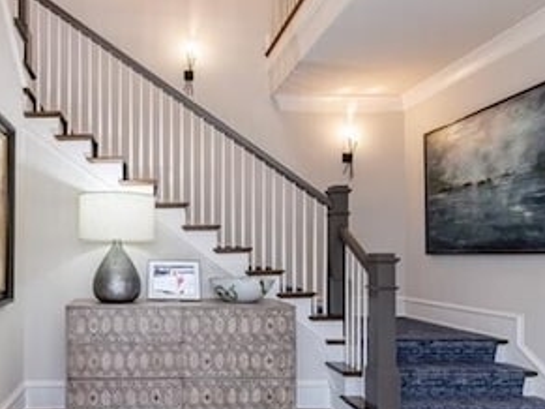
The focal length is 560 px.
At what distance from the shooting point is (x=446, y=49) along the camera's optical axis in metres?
4.96

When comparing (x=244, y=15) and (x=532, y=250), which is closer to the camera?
(x=532, y=250)

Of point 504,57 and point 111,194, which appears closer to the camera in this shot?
point 111,194

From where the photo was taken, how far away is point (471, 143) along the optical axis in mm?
5047

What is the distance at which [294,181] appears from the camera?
464 centimetres

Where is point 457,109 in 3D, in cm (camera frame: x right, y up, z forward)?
(155, 80, 537)

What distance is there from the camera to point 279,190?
4.73 meters

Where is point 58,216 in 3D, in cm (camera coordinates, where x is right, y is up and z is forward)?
(-168, -9, 417)

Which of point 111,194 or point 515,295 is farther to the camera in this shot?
point 515,295

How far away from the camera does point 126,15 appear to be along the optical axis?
5651mm

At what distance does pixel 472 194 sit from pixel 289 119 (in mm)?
1890

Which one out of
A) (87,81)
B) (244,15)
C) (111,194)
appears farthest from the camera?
(244,15)

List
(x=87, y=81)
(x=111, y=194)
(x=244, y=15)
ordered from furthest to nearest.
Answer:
(x=244, y=15), (x=87, y=81), (x=111, y=194)

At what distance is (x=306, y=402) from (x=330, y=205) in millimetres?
1585

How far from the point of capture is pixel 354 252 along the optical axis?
4.26 metres

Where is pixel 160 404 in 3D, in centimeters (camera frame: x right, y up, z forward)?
(-76, -136, 364)

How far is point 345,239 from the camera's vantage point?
14.6 ft

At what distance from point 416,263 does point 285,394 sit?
262 centimetres

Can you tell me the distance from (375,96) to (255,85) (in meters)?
1.22

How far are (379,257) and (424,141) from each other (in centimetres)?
217

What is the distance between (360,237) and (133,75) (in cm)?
289

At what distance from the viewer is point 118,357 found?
3.60m

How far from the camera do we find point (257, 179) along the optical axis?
4.75 meters
